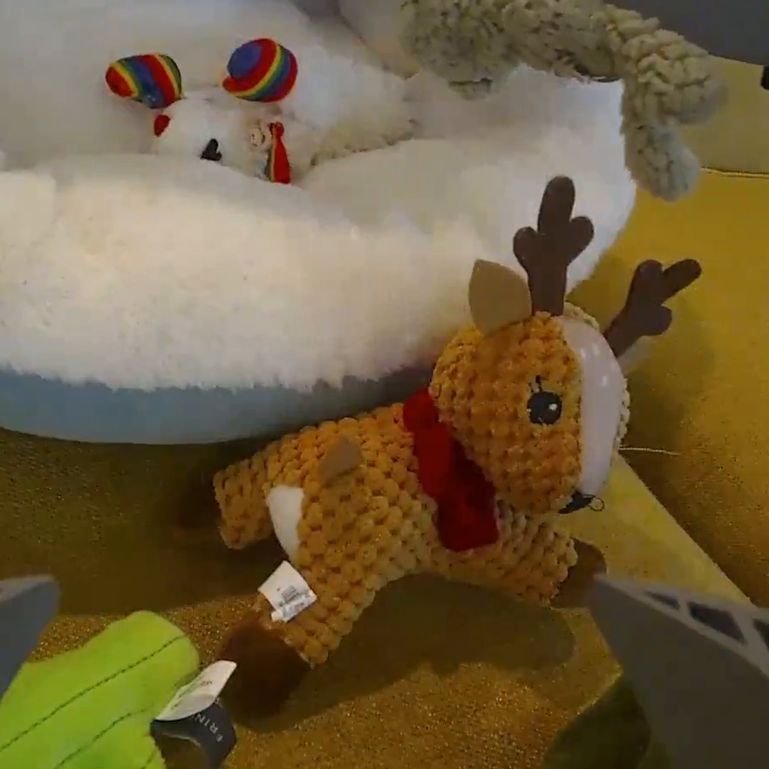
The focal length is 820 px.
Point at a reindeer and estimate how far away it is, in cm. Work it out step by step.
Pixel: (456, 482)
Edges: (234, 677), (700, 269)
Size in pixels = sqrt((700 - 234)**2 + (677 - 269)**2) = 619 px
Real size ~ 21.8 cm
Distance from the camera = focal length * real size / size in pixels = 820 * 21.8 / 619 = 28.9 cm
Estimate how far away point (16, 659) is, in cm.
10.3
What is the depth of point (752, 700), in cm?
7.7
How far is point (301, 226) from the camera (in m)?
0.301
